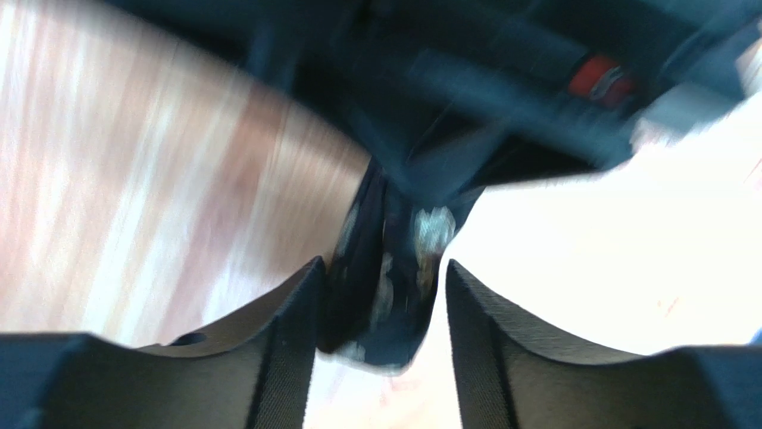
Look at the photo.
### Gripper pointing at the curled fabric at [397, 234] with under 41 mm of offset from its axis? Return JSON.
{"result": true}

